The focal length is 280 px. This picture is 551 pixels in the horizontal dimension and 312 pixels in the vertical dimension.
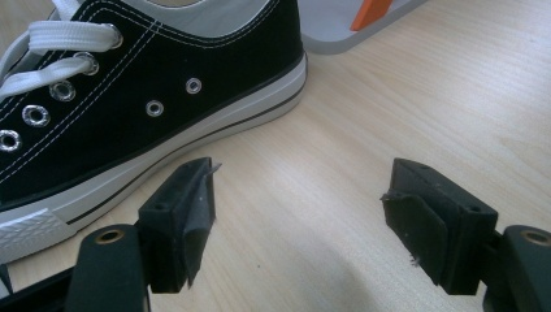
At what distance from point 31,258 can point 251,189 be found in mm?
122

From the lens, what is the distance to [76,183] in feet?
0.443

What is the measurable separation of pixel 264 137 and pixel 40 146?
0.116 metres

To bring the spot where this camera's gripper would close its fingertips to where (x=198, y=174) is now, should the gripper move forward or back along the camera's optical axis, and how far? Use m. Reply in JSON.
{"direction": "back", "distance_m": 0.026}

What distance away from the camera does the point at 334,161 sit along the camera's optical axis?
0.561ft

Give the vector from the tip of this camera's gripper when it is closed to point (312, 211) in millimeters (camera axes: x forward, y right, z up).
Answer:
(41, 12, -24)

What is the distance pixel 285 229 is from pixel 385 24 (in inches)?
8.06

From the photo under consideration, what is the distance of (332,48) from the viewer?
22.9 centimetres

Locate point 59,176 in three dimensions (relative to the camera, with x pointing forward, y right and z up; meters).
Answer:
(0.131, -0.101, -0.010)

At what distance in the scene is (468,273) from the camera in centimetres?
6.9

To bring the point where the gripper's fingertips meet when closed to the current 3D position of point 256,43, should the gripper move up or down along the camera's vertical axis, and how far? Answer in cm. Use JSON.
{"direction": "up", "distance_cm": 6.9}

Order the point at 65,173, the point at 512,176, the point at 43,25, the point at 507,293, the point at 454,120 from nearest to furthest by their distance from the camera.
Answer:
the point at 507,293, the point at 43,25, the point at 65,173, the point at 512,176, the point at 454,120

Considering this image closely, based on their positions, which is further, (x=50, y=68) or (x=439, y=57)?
(x=439, y=57)

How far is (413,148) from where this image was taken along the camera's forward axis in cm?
17.2

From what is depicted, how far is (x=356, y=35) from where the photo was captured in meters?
0.230

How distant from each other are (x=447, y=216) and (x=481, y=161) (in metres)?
0.121

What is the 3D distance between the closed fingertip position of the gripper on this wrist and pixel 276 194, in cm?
5.2

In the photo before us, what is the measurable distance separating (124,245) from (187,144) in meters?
0.115

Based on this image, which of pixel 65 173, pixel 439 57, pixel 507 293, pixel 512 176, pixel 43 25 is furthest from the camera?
pixel 439 57

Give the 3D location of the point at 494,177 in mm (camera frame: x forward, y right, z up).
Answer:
(157, 123, -12)

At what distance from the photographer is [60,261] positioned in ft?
0.482

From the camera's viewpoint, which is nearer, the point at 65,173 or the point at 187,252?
the point at 187,252

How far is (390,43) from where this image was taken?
0.236 metres

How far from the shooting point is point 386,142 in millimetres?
177

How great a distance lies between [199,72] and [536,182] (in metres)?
0.190

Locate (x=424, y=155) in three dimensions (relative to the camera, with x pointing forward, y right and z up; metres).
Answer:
(0.169, 0.090, 0.000)
